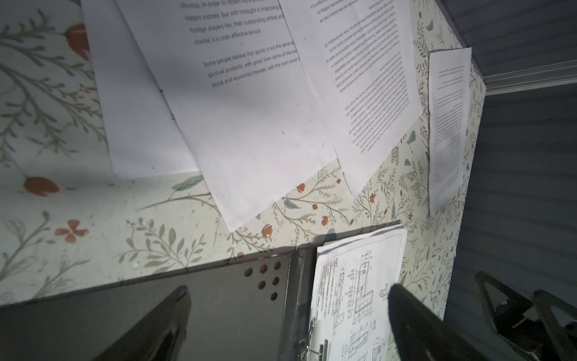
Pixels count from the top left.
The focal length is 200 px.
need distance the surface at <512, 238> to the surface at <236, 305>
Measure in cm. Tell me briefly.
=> Straight line: 74.2 centimeters.
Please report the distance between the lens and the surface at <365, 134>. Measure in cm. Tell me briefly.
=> Somewhere near 26.0 centimeters.
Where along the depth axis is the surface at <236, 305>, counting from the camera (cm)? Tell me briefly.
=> 17.6 centimeters or so.
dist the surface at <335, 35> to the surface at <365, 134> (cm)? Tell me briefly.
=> roughly 11.1 centimeters
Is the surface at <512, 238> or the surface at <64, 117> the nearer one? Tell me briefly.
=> Going with the surface at <64, 117>.
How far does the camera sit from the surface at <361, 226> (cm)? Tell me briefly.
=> The surface at <361, 226> sits about 28.3 centimeters away.
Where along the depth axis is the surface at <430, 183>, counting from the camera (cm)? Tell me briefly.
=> I'd say 40.4 centimeters.
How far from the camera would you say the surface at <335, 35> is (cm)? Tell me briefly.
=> Maybe 20.9 centimeters.
